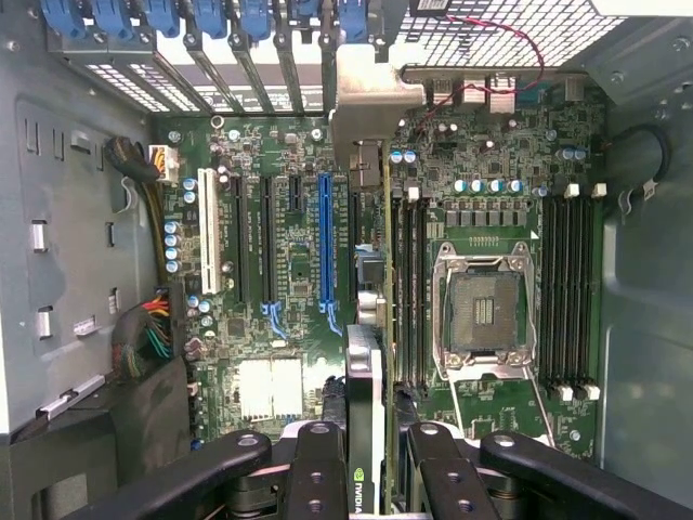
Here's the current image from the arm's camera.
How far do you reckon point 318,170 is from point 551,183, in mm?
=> 171
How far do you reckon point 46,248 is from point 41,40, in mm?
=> 92
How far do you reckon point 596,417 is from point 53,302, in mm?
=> 369
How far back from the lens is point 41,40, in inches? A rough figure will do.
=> 7
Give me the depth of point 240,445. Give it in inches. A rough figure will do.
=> 4
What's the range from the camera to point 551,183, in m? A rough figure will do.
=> 0.31
